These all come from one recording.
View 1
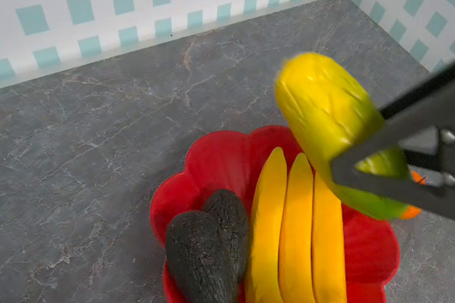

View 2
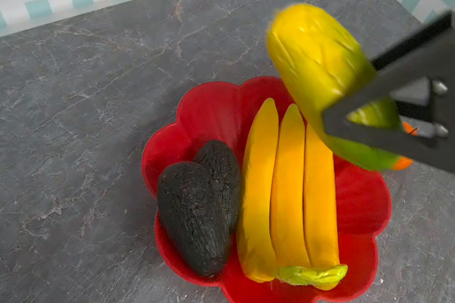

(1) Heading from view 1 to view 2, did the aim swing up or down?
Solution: down
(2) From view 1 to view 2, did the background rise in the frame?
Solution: yes
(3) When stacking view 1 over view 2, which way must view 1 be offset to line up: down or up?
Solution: up
